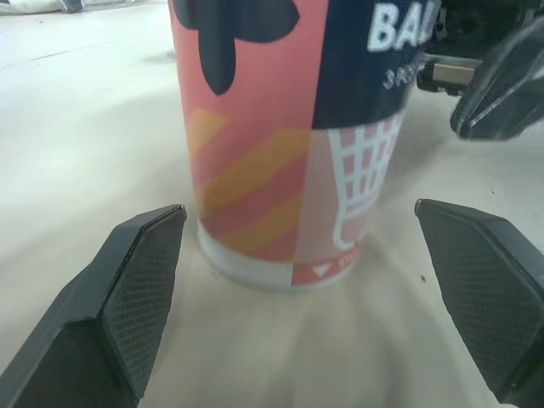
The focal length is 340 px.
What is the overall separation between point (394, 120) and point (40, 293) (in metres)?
0.10

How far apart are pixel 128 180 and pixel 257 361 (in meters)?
0.09

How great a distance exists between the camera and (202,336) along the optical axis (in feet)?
0.28

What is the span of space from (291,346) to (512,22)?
0.14 m

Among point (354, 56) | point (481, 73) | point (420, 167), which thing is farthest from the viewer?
point (420, 167)

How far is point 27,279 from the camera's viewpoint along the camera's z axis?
0.310ft

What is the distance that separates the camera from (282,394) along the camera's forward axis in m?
0.08

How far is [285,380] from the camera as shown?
7.9 cm

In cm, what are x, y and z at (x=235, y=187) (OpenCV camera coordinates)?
(-0.9, -0.3, 8.2)

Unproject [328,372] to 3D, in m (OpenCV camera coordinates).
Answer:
(0.014, 0.043, 0.082)

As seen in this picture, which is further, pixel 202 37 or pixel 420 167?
pixel 420 167

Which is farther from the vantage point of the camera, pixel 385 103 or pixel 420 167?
pixel 420 167

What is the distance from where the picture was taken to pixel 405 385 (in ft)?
0.26

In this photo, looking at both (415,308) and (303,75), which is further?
(415,308)

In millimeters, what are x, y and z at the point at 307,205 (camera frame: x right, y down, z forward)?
(8, 1, 82)

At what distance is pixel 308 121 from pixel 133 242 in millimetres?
45

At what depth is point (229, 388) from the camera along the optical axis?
7.6 centimetres

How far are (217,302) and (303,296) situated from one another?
0.084 ft

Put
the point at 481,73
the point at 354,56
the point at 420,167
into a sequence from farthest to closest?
the point at 420,167 → the point at 481,73 → the point at 354,56

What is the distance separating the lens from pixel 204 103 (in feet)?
0.24

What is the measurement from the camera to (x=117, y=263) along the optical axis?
0.07 metres

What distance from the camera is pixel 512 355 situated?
0.06 metres
